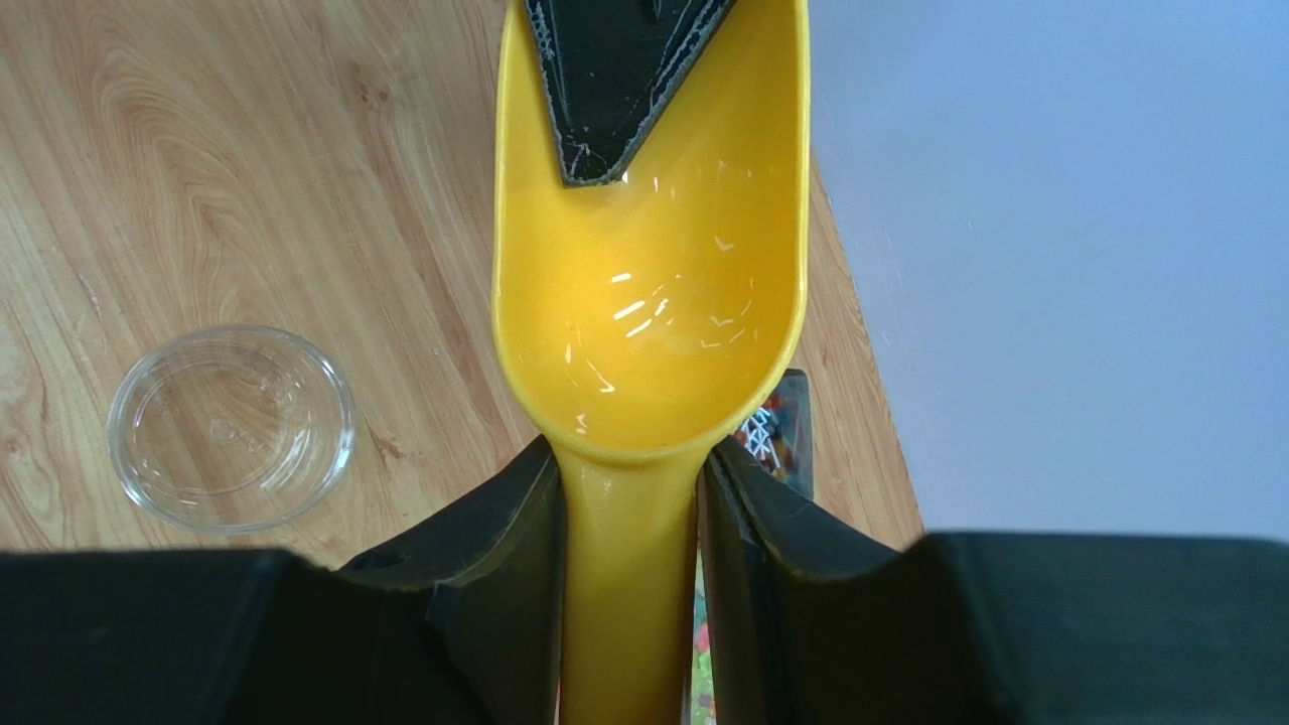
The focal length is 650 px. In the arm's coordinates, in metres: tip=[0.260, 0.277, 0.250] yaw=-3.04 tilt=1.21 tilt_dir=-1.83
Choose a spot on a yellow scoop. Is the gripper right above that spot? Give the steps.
Yellow scoop: at (651, 287)
Spot straight below the gripper: (319, 461)
Offset right in the image ≈ -0.013 m, after correcting for the viewing angle (in raw pixels, the point is right of the landing spot)
Offset up in the image ≈ 0.027 m
Image right, in the arm's axes = (cos(yaw), sin(yaw)) = (cos(-3.04), sin(-3.04)) = (-0.995, -0.101)
Image up, in the arm's axes = (-sin(yaw), cos(yaw)) = (0.101, -0.995)
Move = offset right * image right + offset up * image up = -0.013 * (-0.995, -0.101) + 0.027 * (0.101, -0.995) = (0.016, -0.026) m
Goal = tip + move = (0.260, 0.277) + (0.016, -0.026) = (0.276, 0.251) m
Distance to move = sqrt(0.016^2 + (-0.026)^2) = 0.031 m
Lined up (within 0.02 m)? 0.031 >= 0.02, so no
